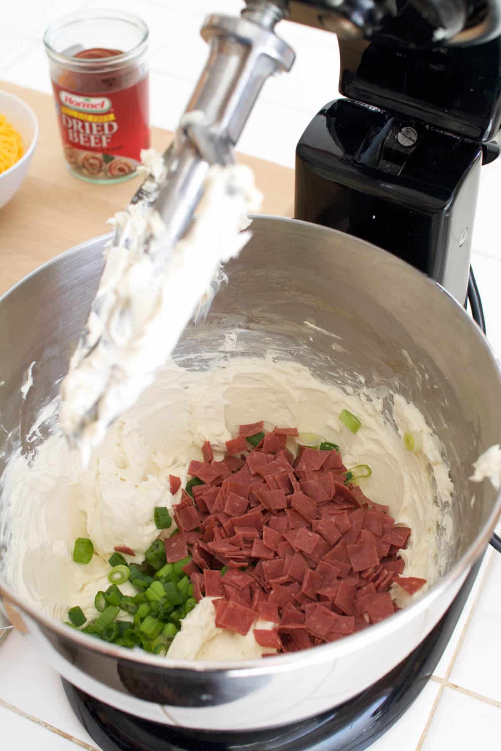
Operator: I need to know: is the hormel logo over 100 cm from the camera? Answer yes or no.
Robot: No
Operator: The spot at pixel (340, 611) and the red and white label: which is further from the camera?
Robot: red and white label
Operator: Let me know the depth of the glass jar at (100, 92). Answer in centimeters. Leave out the unit.
Robot: 57.5
Operator: what is distance of the spot at pixel (334, 193) to the camera
Answer in centimeters. Leave out the unit.
Robot: 46.6
Operator: How far does the glass jar at (100, 92) sit from the red and white label at (104, 130) in centimeters? Leave out the unit.
Robot: 2.3
Operator: Is the spot at pixel (448, 58) more than 60 cm from where the picture was taken? Answer yes or no.
Robot: No
